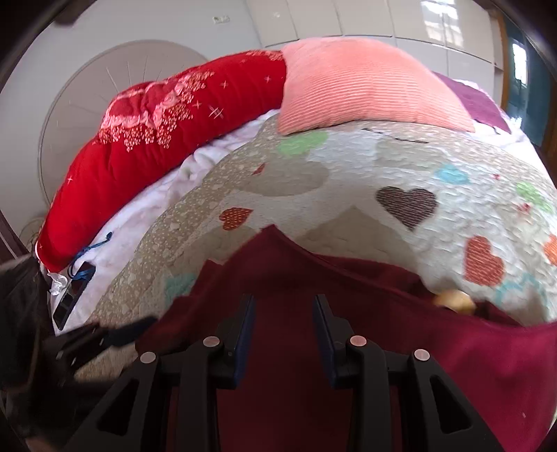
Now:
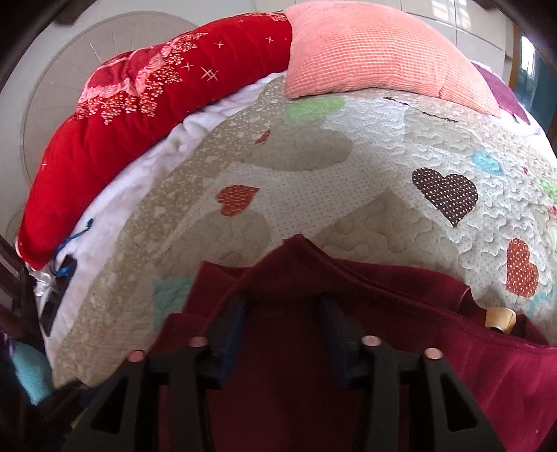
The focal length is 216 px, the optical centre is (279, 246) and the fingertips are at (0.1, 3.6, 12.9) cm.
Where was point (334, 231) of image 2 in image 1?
[306, 239]
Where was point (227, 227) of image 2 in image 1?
[227, 238]
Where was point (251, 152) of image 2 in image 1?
[248, 182]
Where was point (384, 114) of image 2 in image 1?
[359, 144]
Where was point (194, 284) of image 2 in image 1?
[198, 276]
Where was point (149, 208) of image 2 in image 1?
[165, 224]
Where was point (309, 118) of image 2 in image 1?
[297, 152]
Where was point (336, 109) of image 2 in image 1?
[319, 143]
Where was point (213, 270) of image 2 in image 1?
[214, 266]
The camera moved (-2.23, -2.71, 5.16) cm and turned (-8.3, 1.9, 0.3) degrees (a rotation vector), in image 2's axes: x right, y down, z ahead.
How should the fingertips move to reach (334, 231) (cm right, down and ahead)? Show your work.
In image 1: (306, 239)
Lens distortion: small
Corrected for the turn = (306, 239) rotated by (8.3, -1.9, -0.3) degrees = (299, 207)
Shift in x = 299 − 334 = -35 px
Pixels from centre = 299 − 279 = 20 px
Depth = (focal length × move right − pixels from centre × move ahead) / shift = (216 × (-2.23) − 20 × 5.16) / (-35) = (-481.68 − 103.2) / (-35) = -584.88 / (-35) = 16.7 cm
Right of the camera = (x − centre x) × depth / focal length = (334 − 279) × 16.7 / 216 = 4.3 cm
Down from the camera = (y − centre y) × depth / focal length = (231 − 246) × 16.7 / 216 = -1.2 cm
From the fingertips = (right, down, depth) − fingertips = (4.3, -1.2, 16.7) − (0.1, 3.6, 12.9) = (4.2, -4.8, 3.8) cm
Between the fingers? no
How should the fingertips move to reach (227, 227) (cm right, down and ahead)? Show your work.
In image 1: (227, 238)
Lens distortion: small
Corrected for the turn = (227, 238) rotated by (8.3, -1.9, -0.3) degrees = (218, 206)
Shift in y = 206 − 227 = -21 px
Pixels from centre = 206 − 246 = -40 px
Depth = (focal length × move down − pixels from centre × move ahead) / shift = (216 × (-2.71) − (-40) × 5.16) / (-21) = (-585.36 − (-206.4)) / (-21) = -378.96 / (-21) = 18.0 cm
Right of the camera = (x − centre x) × depth / focal length = (227 − 279) × 18.0 / 216 = -4.3 cm
Down from the camera = (y − centre y) × depth / focal length = (227 − 246) × 18.0 / 216 = -1.6 cm
From the fingertips = (right, down, depth) − fingertips = (-4.3, -1.6, 18.0) − (0.1, 3.6, 12.9) = (-4.4, -5.2, 5.1) cm
Between the fingers? no
